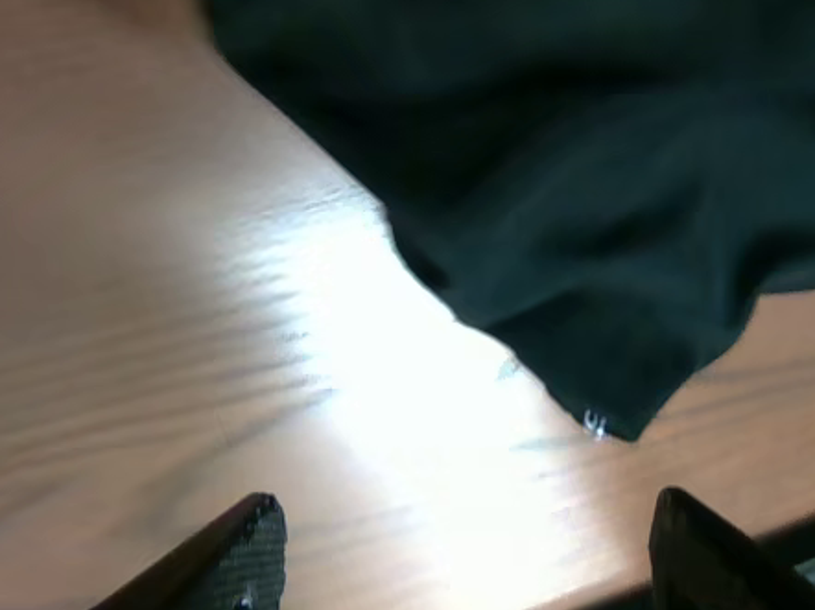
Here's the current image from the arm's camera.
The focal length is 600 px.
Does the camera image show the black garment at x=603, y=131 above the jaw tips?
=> Yes.
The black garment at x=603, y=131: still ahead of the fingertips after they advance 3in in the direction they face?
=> Yes.
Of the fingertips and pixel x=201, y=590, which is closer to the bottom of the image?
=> Pixel x=201, y=590.
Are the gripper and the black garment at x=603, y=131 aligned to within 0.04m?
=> No.
